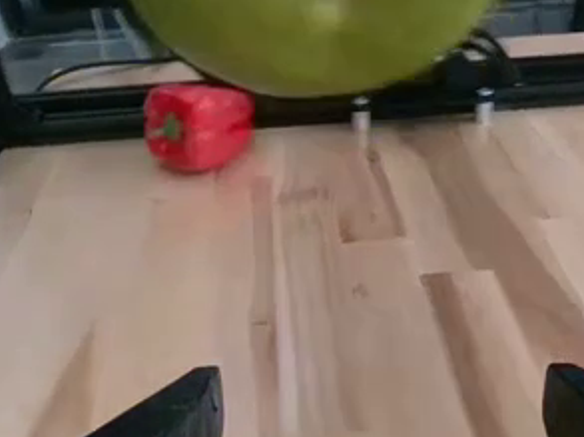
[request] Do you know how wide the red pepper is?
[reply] 3.2 inches
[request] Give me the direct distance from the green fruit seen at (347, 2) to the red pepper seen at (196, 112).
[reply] 14.4 inches
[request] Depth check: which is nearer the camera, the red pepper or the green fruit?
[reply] the green fruit
